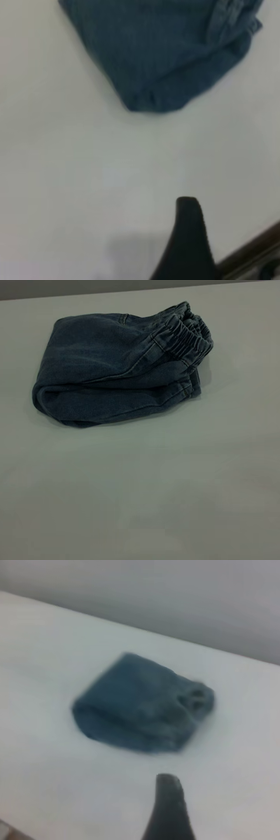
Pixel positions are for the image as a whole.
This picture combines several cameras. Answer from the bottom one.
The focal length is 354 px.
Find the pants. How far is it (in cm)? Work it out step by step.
Position in the image: (137, 706)
Edges: (90, 685), (194, 732)
Apparent size = √((194 - 90)² + (732 - 685)²) = 114 px
True size ≈ 23.3 cm
Distance = focal length × true size / apparent size = 354 × 23.3 / 114 = 72.4 cm
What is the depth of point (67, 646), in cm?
92.5
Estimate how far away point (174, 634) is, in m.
0.987
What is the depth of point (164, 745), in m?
0.668
